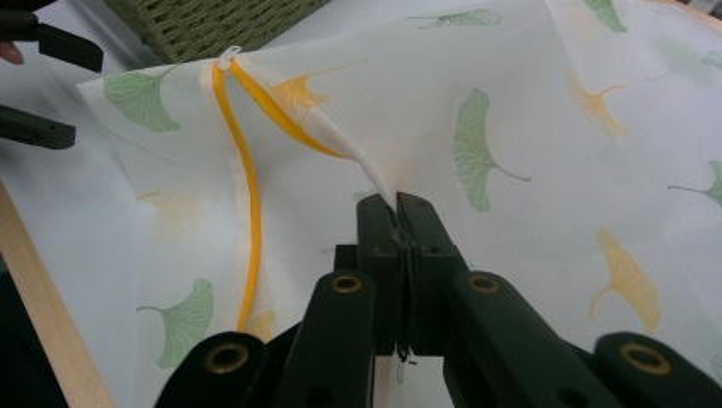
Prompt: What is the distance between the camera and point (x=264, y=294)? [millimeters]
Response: 237

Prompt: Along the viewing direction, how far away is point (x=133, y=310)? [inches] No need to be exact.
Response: 9

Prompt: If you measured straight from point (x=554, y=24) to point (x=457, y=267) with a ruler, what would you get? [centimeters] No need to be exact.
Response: 32

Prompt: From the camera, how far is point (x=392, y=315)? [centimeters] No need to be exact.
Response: 8

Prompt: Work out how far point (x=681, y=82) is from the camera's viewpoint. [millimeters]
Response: 282

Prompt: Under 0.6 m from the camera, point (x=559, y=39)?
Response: Yes.

